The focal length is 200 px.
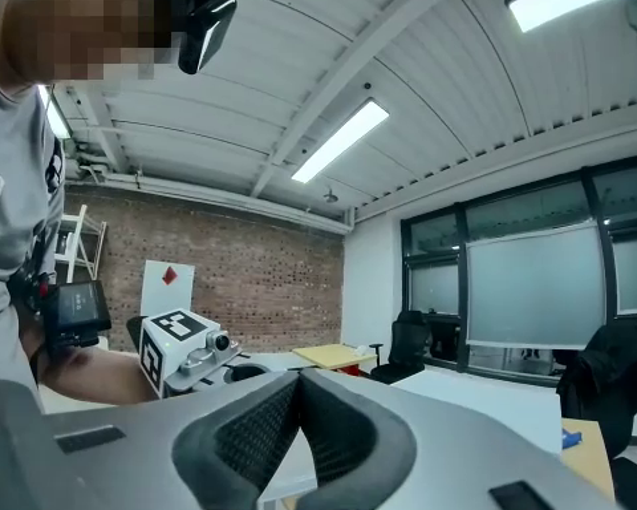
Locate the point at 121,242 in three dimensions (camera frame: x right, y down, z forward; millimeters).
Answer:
(-2675, -242, 2046)

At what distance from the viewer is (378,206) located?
3.253 m

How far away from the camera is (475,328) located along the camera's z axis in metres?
2.089

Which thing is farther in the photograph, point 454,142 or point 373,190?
point 373,190

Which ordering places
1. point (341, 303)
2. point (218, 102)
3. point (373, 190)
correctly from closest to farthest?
point (218, 102), point (373, 190), point (341, 303)

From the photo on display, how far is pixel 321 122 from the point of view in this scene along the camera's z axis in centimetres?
187.2

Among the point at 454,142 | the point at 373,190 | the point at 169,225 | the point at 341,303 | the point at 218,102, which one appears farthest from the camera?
the point at 341,303

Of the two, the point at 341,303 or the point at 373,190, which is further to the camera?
the point at 341,303

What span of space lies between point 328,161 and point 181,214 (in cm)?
218.9

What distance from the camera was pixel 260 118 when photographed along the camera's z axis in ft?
5.901

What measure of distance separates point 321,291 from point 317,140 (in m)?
2.389

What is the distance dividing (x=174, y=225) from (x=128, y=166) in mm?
1152

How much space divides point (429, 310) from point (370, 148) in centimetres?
228.8

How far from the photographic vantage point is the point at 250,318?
2.795 meters

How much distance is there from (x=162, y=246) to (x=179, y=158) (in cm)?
121.5

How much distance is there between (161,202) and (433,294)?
4.144m

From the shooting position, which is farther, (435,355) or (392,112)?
(435,355)

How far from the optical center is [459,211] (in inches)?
98.82

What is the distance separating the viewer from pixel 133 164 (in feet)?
6.817

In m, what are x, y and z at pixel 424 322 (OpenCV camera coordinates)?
(1.313, 0.799, 2.277)

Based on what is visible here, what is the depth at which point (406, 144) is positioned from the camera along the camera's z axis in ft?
6.820

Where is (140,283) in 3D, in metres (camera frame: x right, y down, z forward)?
(-2.381, 0.335, 2.100)

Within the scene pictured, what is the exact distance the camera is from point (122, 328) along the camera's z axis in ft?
6.085
